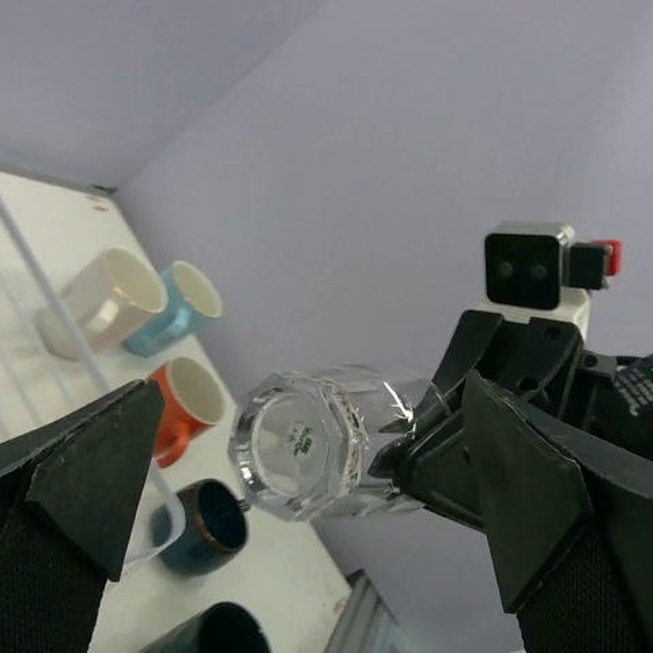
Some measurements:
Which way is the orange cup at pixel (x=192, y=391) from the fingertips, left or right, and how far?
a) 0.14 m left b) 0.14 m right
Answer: a
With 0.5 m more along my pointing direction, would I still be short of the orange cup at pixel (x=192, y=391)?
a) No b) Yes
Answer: a
